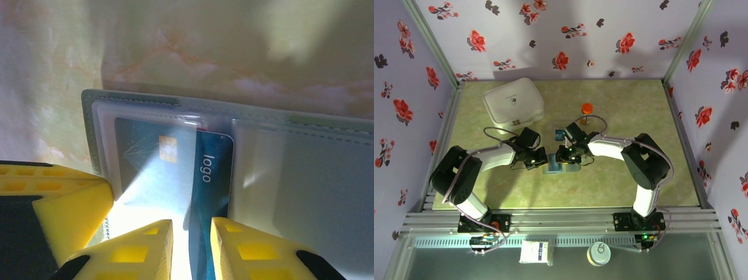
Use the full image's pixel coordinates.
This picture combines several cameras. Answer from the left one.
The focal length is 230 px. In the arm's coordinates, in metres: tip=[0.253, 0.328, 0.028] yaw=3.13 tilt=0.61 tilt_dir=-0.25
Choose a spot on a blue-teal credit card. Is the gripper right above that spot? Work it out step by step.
Blue-teal credit card: pixel (214, 168)
Where the gripper would land: (200, 221)
Error right in the picture ≈ 0.007 m
Error up in the picture ≈ 0.026 m
Picture right, in the arm's axes = (cos(yaw), sin(yaw)) = (cos(3.13), sin(3.13)) = (-1.000, 0.012)
Picture up, in the arm's axes = (-sin(yaw), cos(yaw)) = (-0.012, -1.000)
Move = error right * picture right + error up * picture up = 0.007 * (-1.000, 0.012) + 0.026 * (-0.012, -1.000) = (-0.007, -0.026) m
Goal = tip + move = (0.253, 0.328) + (-0.007, -0.026) = (0.246, 0.302) m
Length of the move = sqrt((-0.007)^2 + (-0.026)^2) = 0.027 m
Lined up (within 0.02 m)? 0.027 >= 0.02, so no
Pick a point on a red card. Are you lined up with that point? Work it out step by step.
Red card: pixel (201, 128)
Where the gripper would land: (200, 221)
Error right in the picture ≈ 0.002 m
Error up in the picture ≈ 0.042 m
Picture right, in the arm's axes = (cos(yaw), sin(yaw)) = (cos(3.13), sin(3.13)) = (-1.000, 0.012)
Picture up, in the arm's axes = (-sin(yaw), cos(yaw)) = (-0.012, -1.000)
Move = error right * picture right + error up * picture up = 0.002 * (-1.000, 0.012) + 0.042 * (-0.012, -1.000) = (-0.003, -0.042) m
Goal = tip + move = (0.253, 0.328) + (-0.003, -0.042) = (0.250, 0.286) m
Length of the move = sqrt((-0.003)^2 + (-0.042)^2) = 0.042 m
Lined up (within 0.02 m)? 0.042 >= 0.02, so no
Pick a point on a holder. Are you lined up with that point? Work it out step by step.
Holder: pixel (315, 175)
Where the gripper would land: (200, 221)
Error right in the picture ≈ 0.040 m
Error up in the picture ≈ 0.029 m
Picture right, in the arm's axes = (cos(yaw), sin(yaw)) = (cos(3.13), sin(3.13)) = (-1.000, 0.012)
Picture up, in the arm's axes = (-sin(yaw), cos(yaw)) = (-0.012, -1.000)
Move = error right * picture right + error up * picture up = 0.040 * (-1.000, 0.012) + 0.029 * (-0.012, -1.000) = (-0.040, -0.029) m
Goal = tip + move = (0.253, 0.328) + (-0.040, -0.029) = (0.213, 0.299) m
Length of the move = sqrt((-0.040)^2 + (-0.029)^2) = 0.049 m
Lined up (within 0.02 m)? 0.049 >= 0.02, so no
